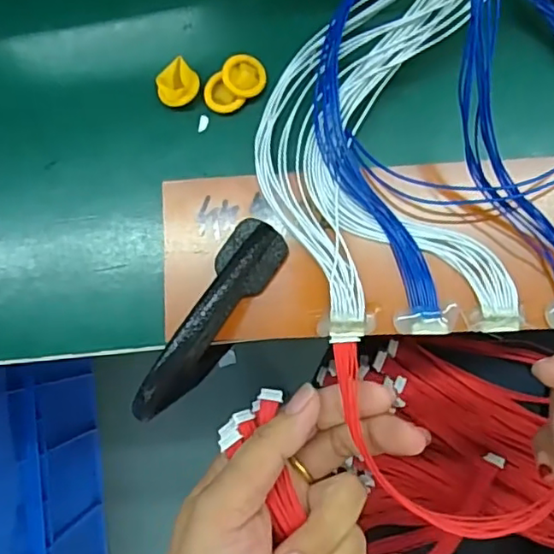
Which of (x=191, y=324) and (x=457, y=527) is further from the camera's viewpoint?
(x=457, y=527)

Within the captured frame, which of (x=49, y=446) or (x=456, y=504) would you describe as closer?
(x=456, y=504)

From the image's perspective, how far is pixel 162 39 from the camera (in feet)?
0.935

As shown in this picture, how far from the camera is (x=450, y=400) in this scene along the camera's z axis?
0.352m

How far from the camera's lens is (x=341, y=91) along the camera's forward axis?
25.6 centimetres

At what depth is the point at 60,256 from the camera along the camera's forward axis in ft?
0.927

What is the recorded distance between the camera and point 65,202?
0.283 meters

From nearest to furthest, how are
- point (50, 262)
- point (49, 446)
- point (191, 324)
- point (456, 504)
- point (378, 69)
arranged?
point (191, 324), point (378, 69), point (50, 262), point (456, 504), point (49, 446)

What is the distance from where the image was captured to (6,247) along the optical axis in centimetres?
28.6

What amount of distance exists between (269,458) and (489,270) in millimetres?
124

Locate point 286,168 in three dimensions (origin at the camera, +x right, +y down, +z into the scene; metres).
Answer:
(0.004, -0.048, 0.262)

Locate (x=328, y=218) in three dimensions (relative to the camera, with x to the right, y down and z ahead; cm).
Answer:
(2.3, -2.6, 25.6)

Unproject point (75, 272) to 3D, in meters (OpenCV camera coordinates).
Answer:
(-0.097, -0.002, 0.281)

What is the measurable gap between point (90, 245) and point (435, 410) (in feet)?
0.707

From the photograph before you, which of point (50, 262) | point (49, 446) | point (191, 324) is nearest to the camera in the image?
point (191, 324)

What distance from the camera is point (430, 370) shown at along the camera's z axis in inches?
14.25

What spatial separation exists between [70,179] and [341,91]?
0.136m

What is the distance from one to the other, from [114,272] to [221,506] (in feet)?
0.384

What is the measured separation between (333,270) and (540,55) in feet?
0.460

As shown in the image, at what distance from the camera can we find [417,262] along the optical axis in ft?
0.826

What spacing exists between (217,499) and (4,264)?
152 mm

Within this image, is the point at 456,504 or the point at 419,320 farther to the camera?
the point at 456,504

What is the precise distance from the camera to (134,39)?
0.939 feet
